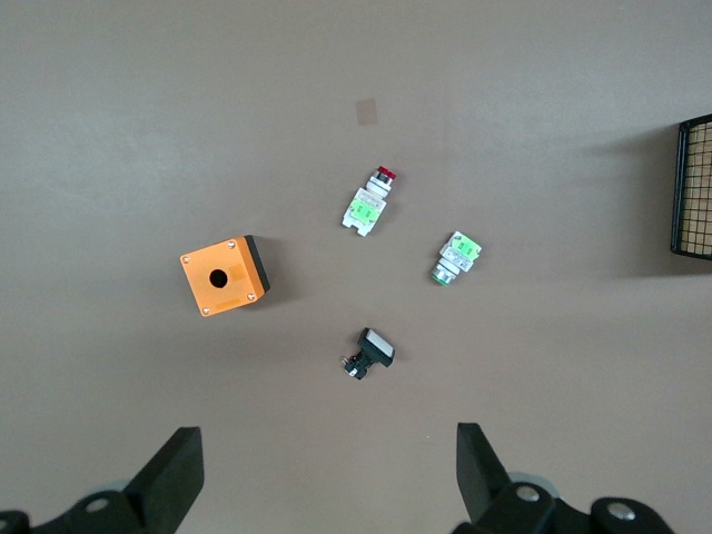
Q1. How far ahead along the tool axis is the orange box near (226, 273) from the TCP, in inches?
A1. Approximately 13.0 inches

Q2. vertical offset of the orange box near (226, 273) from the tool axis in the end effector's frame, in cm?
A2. Up 3.2 centimeters

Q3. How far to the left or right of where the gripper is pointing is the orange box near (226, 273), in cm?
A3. Left 14.2 centimeters

